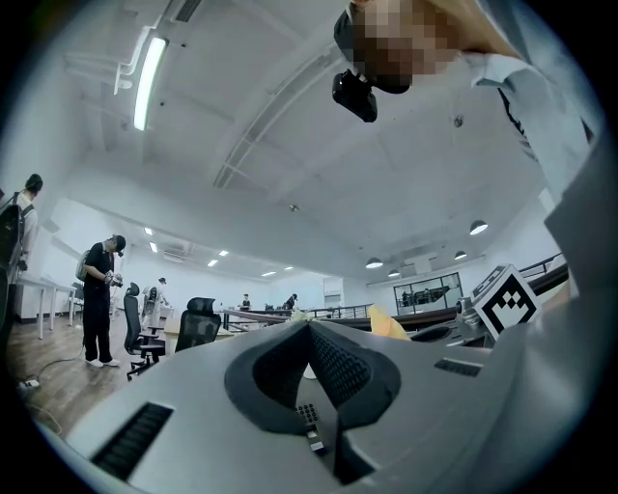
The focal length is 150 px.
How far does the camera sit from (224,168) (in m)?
2.194

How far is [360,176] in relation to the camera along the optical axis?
2819mm

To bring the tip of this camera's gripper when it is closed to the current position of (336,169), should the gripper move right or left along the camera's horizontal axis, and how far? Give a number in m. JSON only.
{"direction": "right", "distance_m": 0.535}

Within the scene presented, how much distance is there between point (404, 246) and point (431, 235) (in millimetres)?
1297

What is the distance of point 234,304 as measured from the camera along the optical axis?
500.2 cm

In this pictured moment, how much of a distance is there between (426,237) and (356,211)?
157.96 inches

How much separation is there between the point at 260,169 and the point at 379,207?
316.1cm

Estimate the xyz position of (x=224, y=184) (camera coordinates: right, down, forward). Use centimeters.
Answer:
(-168.3, -123.5, 253.9)

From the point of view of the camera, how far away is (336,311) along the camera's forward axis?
4.763 m

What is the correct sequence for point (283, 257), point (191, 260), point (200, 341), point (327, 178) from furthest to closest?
point (191, 260) > point (283, 257) > point (327, 178) > point (200, 341)

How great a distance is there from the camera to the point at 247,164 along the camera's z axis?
2378mm

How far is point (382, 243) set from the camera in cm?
573.3

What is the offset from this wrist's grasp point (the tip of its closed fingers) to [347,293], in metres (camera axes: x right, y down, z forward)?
(1.367, 1.661, 4.932)

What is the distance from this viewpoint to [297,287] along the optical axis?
5.152 meters

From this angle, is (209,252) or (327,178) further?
(209,252)

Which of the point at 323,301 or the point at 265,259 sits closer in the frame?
the point at 265,259

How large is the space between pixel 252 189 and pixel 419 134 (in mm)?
3480

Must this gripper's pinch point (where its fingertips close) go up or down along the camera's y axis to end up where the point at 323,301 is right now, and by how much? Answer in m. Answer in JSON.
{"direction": "down", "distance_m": 1.822}

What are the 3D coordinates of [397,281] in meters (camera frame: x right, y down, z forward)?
(3.881, 1.532, 5.757)

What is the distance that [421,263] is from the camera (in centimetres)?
502.8

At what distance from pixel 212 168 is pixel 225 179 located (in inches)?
14.24

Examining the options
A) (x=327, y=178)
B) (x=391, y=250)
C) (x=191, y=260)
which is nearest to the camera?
(x=327, y=178)

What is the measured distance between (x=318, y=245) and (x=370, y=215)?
1.814 metres

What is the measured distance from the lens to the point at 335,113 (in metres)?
1.651

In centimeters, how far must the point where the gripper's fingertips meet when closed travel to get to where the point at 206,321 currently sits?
150.7

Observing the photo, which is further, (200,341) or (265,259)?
(265,259)

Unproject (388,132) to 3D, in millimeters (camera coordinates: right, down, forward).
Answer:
(1341, -1928, 1903)
